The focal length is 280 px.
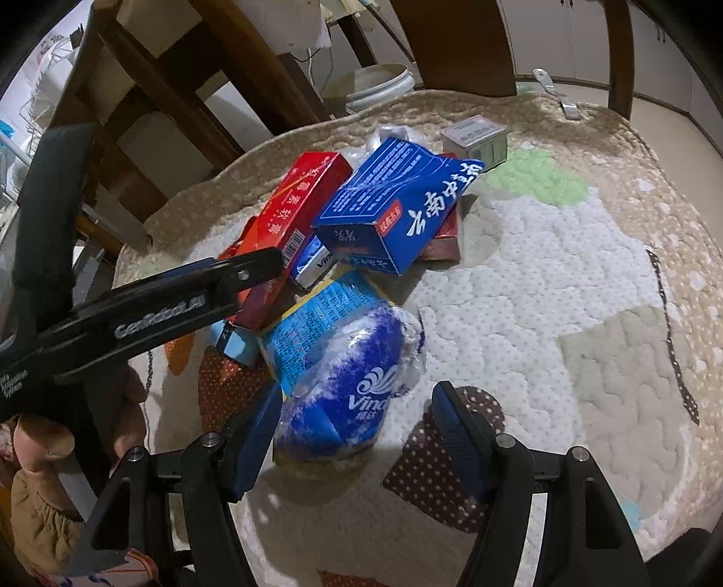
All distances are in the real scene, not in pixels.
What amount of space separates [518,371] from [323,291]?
12.5 cm

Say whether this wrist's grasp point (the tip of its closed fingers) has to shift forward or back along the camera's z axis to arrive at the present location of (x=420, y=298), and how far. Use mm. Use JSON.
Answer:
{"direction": "forward", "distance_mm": 38}

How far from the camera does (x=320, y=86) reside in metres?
1.05

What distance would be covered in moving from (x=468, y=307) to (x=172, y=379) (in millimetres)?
276

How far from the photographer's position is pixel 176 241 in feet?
1.22

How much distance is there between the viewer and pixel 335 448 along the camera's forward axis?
0.378 ft

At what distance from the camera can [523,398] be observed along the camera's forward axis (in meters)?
0.12

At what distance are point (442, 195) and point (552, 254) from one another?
0.08m

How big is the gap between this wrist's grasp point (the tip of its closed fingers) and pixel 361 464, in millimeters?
49

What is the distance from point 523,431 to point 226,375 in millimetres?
207

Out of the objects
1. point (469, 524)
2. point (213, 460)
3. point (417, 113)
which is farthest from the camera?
point (417, 113)

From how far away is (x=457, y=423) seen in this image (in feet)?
0.28

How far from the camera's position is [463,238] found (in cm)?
16.7

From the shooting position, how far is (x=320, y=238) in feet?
0.49

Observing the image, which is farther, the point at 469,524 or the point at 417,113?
the point at 417,113

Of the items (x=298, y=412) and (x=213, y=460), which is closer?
(x=213, y=460)

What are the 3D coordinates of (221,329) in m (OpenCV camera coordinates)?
(-0.106, 0.014, 0.200)

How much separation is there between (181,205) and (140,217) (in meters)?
0.11

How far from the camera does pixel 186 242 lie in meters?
0.35

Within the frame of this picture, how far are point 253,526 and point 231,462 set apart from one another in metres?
0.13

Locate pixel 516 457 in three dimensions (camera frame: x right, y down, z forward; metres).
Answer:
(0.046, 0.042, 0.062)

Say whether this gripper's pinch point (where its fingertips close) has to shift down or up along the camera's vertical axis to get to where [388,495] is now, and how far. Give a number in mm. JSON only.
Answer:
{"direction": "down", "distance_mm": 61}

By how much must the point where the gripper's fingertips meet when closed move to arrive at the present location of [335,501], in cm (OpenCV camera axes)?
(-1.3, 7.2, 0.2)

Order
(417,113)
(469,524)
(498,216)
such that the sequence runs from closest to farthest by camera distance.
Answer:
(469,524) < (498,216) < (417,113)

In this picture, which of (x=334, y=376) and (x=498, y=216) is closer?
(x=334, y=376)

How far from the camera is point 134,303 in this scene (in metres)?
0.07

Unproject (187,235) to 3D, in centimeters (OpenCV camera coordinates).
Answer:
(-25.5, -11.5, 35.4)
